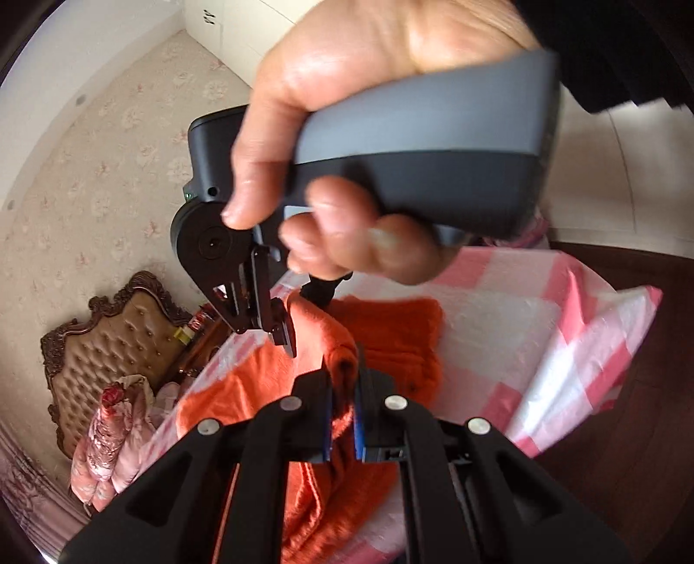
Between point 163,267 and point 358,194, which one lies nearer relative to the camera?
point 358,194

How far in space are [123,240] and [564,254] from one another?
1.909m

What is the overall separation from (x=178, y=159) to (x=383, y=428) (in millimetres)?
1828

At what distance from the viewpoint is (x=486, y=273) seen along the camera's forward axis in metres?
0.184

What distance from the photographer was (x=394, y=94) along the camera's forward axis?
0.140 ft

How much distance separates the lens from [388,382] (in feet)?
0.316

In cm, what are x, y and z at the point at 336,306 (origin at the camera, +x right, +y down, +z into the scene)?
(-0.7, 1.5, 20.6)

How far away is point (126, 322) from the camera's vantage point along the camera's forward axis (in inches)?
48.49

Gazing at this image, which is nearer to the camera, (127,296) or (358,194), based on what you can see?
(358,194)

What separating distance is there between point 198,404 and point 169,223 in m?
1.524

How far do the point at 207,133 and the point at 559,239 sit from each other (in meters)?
1.099

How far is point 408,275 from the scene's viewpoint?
63 millimetres

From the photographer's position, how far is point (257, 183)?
0.077 meters

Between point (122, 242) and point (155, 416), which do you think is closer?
point (155, 416)

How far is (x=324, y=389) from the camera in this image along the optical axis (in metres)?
0.092

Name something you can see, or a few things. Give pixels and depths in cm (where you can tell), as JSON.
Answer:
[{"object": "orange pants", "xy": [382, 339], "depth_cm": 16.6}, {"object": "brown tufted headboard", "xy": [113, 347]}]

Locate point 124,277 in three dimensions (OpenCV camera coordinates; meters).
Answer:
(-1.387, -0.054, 1.263)

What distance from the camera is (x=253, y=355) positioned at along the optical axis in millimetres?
271
